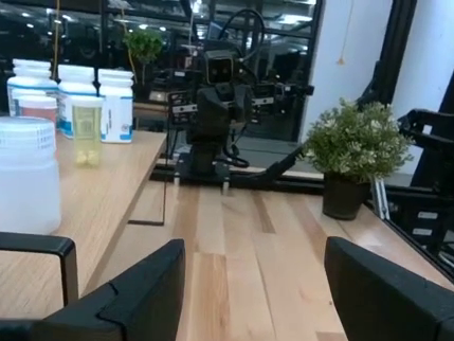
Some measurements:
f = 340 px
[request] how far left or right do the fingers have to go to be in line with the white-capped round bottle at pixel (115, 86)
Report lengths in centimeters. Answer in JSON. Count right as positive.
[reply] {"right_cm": -13.6}
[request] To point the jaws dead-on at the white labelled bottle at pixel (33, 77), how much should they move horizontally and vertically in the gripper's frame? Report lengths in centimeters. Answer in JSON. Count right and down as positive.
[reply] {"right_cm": -24.0, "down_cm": -4.8}
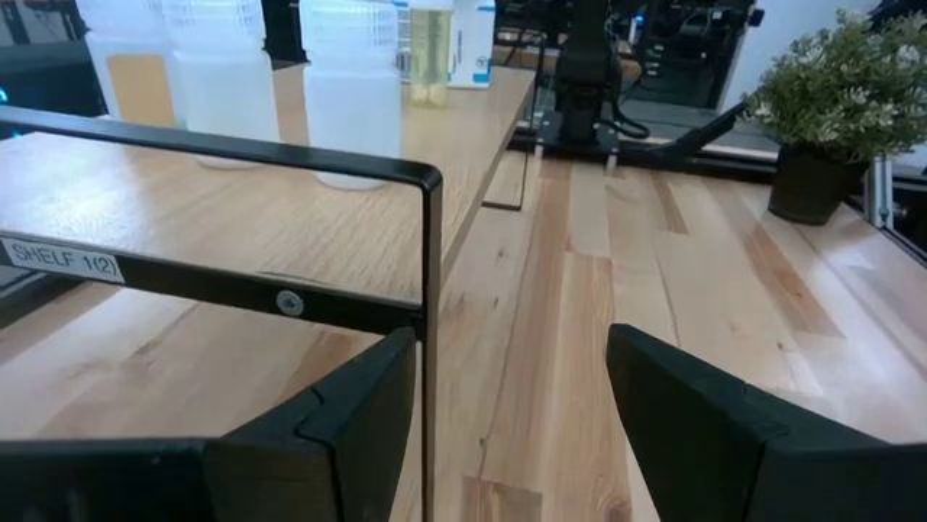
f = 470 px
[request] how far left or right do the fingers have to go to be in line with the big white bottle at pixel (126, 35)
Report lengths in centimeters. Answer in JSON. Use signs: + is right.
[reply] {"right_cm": -14.4}
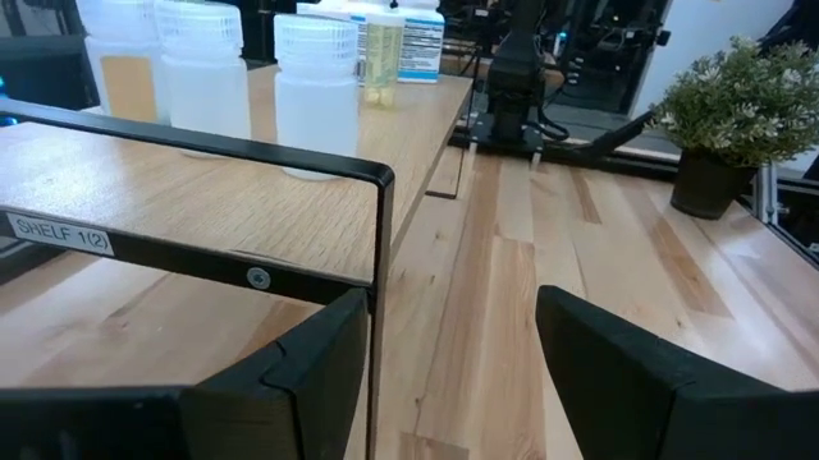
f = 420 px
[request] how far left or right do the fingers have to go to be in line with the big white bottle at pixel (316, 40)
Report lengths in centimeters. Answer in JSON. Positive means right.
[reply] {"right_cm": -4.5}
